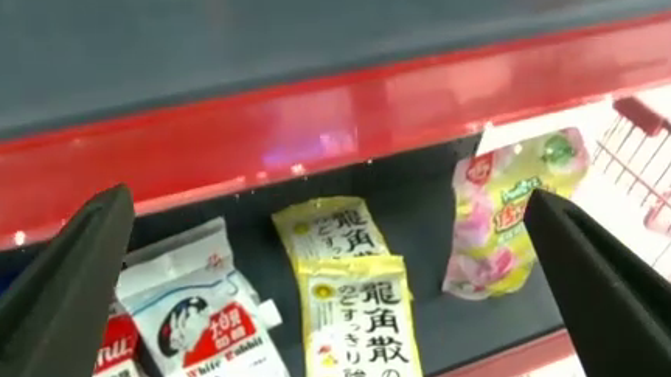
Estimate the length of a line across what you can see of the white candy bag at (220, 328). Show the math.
Physical size ~ 11.8 cm
Edges: (154, 359), (257, 312)
Size in the image = sqrt((257 - 154)**2 + (359 - 312)**2) = 113 px
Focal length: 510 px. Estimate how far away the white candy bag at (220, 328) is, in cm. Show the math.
Depth = focal length * physical size / size in the image = 510 * 11.8 / 113 = 53.3 cm
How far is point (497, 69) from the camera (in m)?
0.245
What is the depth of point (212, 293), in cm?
56.8
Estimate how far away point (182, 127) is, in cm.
21.0
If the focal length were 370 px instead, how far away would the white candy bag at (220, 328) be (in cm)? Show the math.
Depth = focal length * physical size / size in the image = 370 * 11.8 / 113 = 38.6 cm
